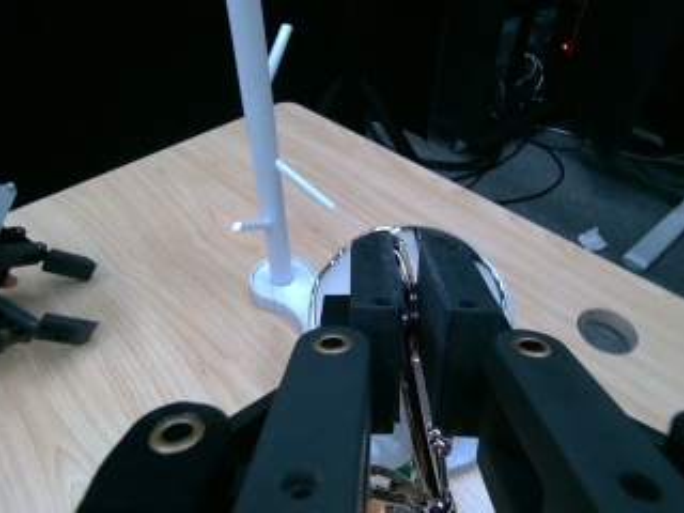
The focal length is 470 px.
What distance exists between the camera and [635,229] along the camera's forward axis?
1426 mm

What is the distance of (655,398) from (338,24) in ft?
4.613

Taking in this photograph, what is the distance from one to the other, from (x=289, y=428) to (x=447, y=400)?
3.6 centimetres

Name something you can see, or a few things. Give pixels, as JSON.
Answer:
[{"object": "metal key ring", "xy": [417, 375]}]

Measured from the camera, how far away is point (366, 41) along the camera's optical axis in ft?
4.853

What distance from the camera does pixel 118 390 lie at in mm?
370

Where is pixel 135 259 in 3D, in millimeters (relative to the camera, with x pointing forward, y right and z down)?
(477, -206, 3)

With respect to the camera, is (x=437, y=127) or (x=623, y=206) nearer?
(x=623, y=206)

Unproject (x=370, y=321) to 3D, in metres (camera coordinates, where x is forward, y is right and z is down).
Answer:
(0.078, 0.005, 0.011)

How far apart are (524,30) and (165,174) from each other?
4.847 ft

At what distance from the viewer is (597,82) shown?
5.208ft

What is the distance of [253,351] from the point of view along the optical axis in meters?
0.389

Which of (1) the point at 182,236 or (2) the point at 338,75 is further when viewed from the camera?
(2) the point at 338,75

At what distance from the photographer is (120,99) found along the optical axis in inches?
40.52

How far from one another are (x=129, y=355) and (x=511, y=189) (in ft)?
4.820

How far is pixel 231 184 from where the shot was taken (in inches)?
22.17

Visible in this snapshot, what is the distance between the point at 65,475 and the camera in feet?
1.059
